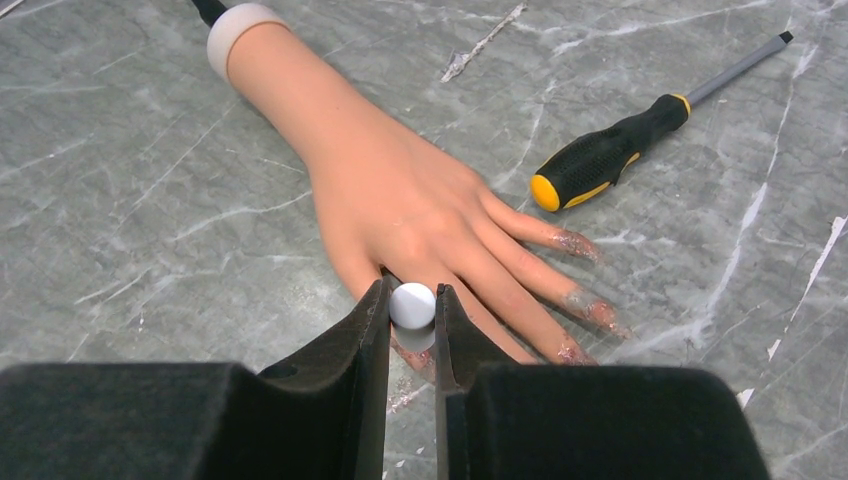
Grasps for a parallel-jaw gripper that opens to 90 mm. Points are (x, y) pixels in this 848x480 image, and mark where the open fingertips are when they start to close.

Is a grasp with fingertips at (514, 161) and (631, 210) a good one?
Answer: Yes

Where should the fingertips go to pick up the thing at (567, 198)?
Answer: [[583, 128], [639, 196]]

